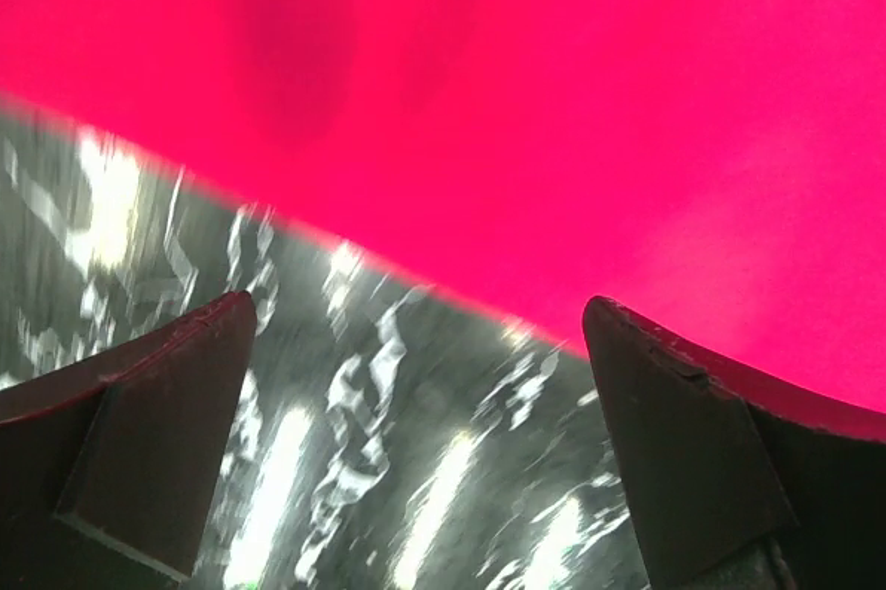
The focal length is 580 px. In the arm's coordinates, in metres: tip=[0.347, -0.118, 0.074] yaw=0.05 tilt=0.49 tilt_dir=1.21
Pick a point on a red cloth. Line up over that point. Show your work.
Red cloth: at (553, 91)
Going straight down, the gripper lands at: (383, 222)
Offset right in the picture ≈ 0.059 m
Offset up in the picture ≈ 0.045 m
Picture right, in the arm's axes = (cos(yaw), sin(yaw)) = (cos(0.05), sin(0.05)) = (0.999, 0.050)
Picture up, in the arm's axes = (-sin(yaw), cos(yaw)) = (-0.050, 0.999)
Move = offset right * picture right + offset up * picture up = 0.059 * (0.999, 0.050) + 0.045 * (-0.050, 0.999) = (0.057, 0.048) m
Goal = tip + move = (0.347, -0.118) + (0.057, 0.048) = (0.404, -0.070) m
Length of the move = sqrt(0.057^2 + 0.048^2) = 0.075 m
Already lined up (within 0.02 m)? 0.075 >= 0.02, so no
